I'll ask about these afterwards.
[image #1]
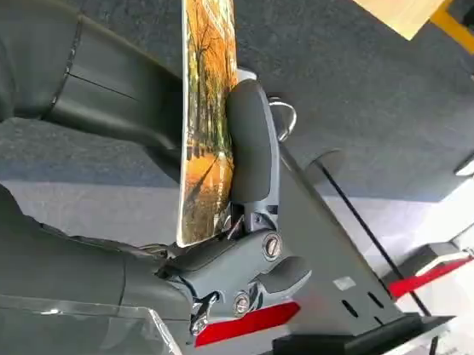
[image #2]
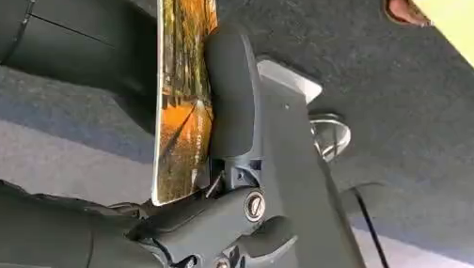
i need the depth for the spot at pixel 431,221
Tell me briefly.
I'd estimate 250 cm.
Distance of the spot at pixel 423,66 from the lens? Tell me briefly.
Close to 141 cm.
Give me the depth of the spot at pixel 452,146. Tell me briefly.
The depth is 186 cm.
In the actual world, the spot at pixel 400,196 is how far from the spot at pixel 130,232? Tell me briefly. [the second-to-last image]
217 cm
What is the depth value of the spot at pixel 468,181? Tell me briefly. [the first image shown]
About 342 cm.
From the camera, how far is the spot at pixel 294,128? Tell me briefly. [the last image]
I'd estimate 125 cm.
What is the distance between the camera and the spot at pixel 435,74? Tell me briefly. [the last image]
It's roughly 146 cm from the lens.
